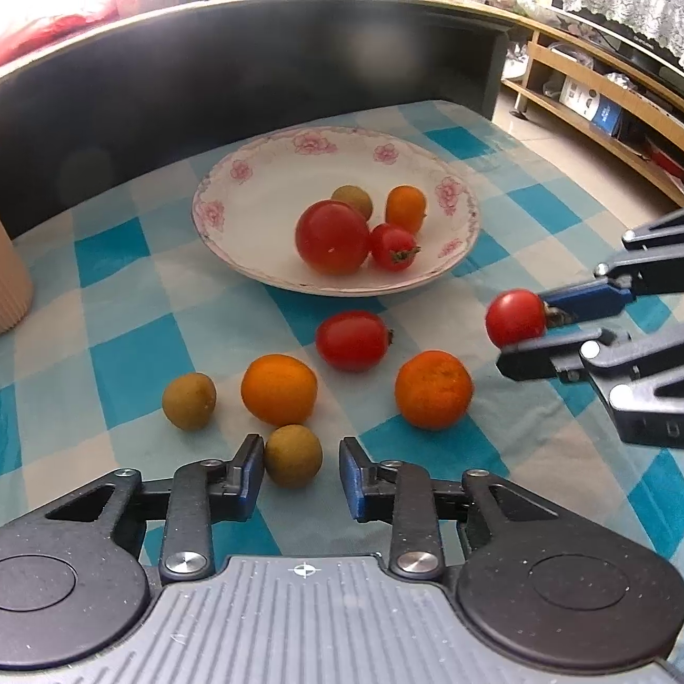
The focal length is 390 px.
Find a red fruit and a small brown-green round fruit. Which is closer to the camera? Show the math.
Red fruit: at (332, 236), depth ≈ 20.2 cm
Small brown-green round fruit: at (189, 398), depth ≈ 17.2 cm
Depths: 17.2 < 20.2
Closer: small brown-green round fruit
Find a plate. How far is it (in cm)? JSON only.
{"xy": [248, 205], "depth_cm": 26.1}
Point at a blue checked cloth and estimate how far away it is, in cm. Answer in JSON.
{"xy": [43, 407], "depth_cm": 18.7}
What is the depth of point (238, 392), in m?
0.20
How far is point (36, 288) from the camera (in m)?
0.24
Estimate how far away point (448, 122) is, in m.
0.35
